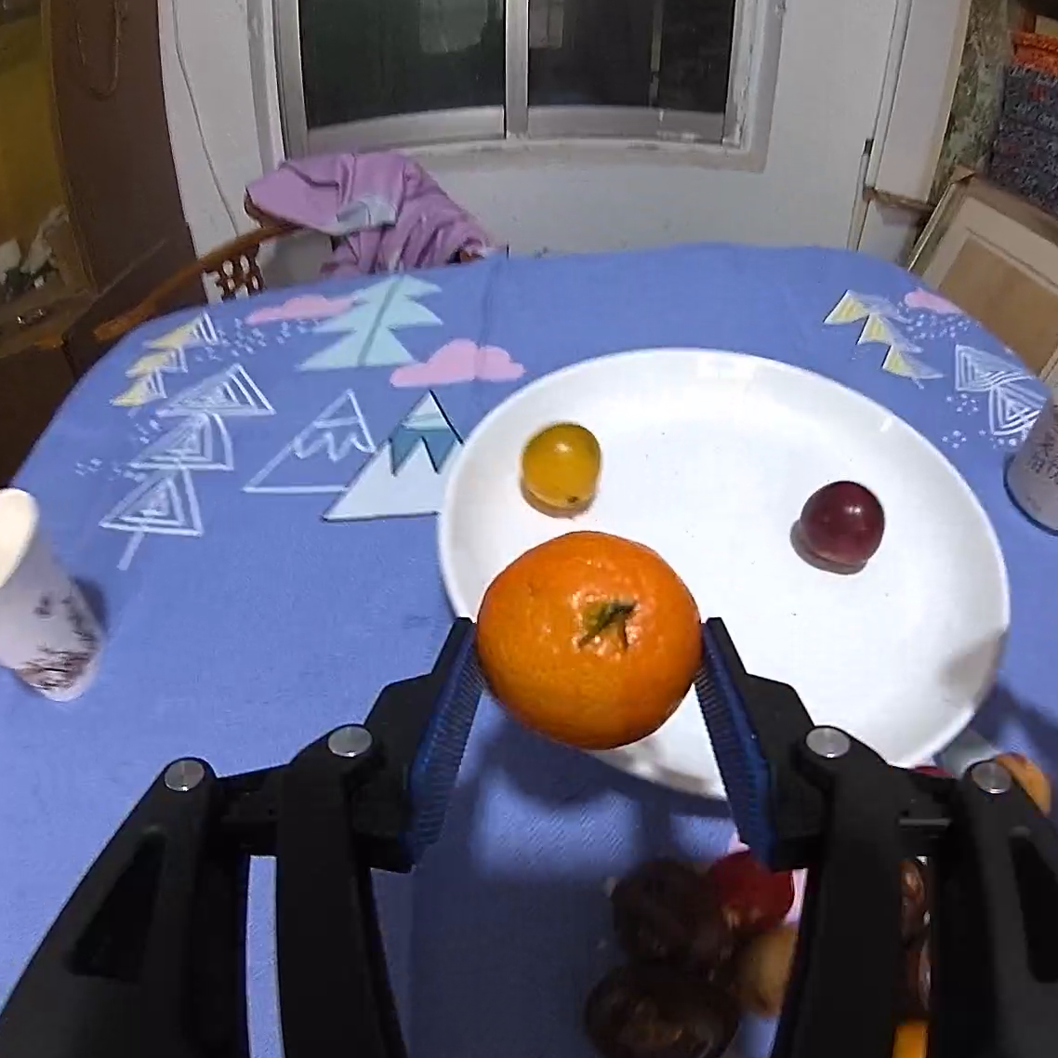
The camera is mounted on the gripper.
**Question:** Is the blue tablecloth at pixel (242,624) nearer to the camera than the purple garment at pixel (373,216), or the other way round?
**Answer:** I'd say the blue tablecloth.

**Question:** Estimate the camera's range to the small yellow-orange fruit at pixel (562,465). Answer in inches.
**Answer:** Close to 9.8 inches.

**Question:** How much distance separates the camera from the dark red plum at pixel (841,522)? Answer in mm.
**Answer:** About 230 millimeters from the camera.

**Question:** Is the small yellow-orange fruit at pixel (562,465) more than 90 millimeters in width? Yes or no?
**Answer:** no

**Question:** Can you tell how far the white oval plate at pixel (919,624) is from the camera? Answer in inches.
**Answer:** I'd estimate 8.8 inches.

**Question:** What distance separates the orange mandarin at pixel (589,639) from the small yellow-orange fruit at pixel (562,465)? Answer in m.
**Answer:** I get 0.155 meters.

